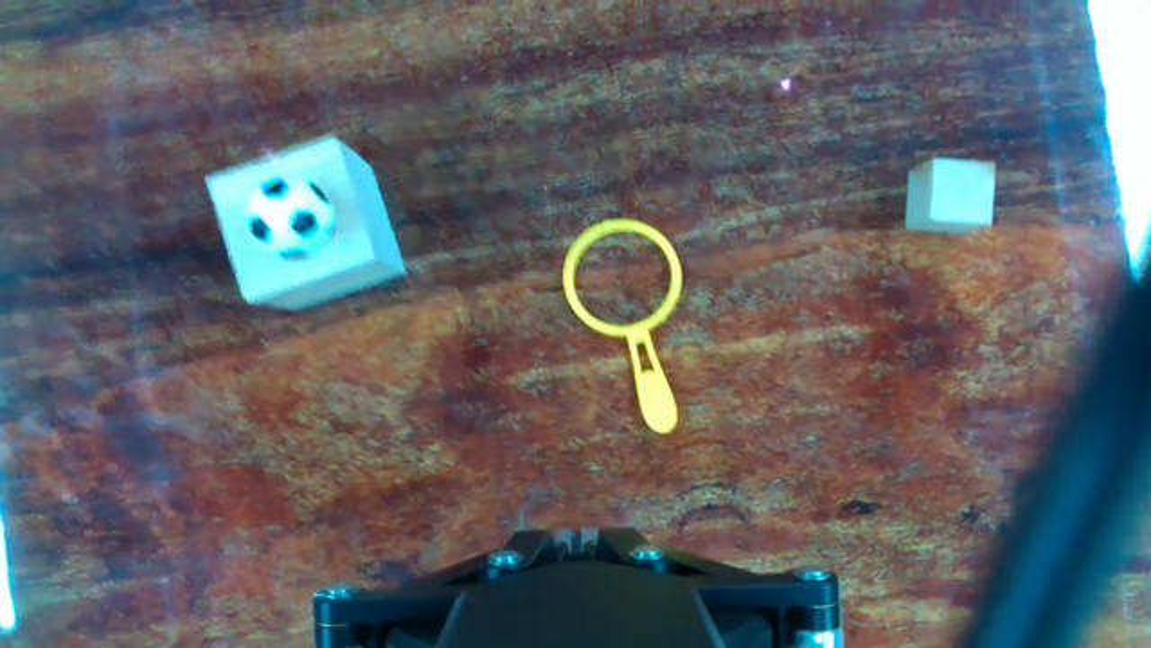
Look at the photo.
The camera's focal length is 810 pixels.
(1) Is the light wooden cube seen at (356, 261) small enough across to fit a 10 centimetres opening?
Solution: Yep
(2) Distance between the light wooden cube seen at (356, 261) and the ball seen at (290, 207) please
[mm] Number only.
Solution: 41
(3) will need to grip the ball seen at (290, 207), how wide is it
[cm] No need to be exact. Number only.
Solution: 3
